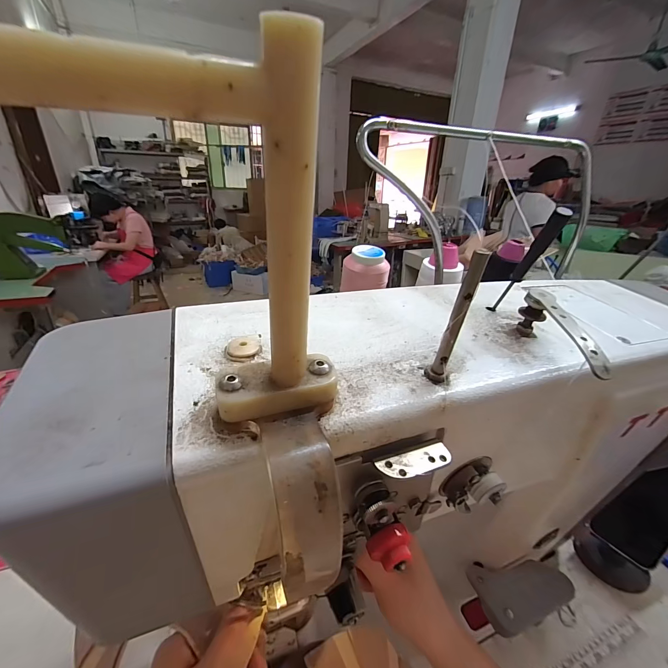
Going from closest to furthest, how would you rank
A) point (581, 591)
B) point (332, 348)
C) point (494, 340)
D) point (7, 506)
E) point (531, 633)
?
point (7, 506) → point (332, 348) → point (494, 340) → point (531, 633) → point (581, 591)

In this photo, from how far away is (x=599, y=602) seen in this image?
440 millimetres

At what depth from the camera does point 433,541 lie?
45.4 centimetres

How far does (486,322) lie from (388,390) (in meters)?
0.106

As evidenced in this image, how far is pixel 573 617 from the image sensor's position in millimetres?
423

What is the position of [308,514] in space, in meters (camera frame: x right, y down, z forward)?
(-0.009, 0.061, 0.108)

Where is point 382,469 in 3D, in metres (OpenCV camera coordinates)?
(0.022, 0.061, 0.143)

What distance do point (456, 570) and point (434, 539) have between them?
0.041m

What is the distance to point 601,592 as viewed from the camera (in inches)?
17.74

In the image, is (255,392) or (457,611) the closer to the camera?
(255,392)

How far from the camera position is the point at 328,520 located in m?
0.111

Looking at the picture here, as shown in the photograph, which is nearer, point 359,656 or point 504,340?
point 504,340

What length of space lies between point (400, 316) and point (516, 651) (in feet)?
1.568

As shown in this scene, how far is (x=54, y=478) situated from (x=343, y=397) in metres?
0.108

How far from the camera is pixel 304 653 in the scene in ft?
1.080

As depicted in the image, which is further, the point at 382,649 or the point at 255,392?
the point at 382,649

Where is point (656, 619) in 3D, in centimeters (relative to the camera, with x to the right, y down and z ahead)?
(42.0, 37.2, 41.6)

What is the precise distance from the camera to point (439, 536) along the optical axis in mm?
447

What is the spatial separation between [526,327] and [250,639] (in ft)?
1.062

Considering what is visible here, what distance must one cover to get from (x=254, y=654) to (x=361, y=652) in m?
0.145

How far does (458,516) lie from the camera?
425mm

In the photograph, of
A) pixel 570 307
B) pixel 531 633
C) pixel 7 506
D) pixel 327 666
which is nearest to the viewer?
pixel 7 506

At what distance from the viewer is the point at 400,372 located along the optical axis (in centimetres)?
16.6
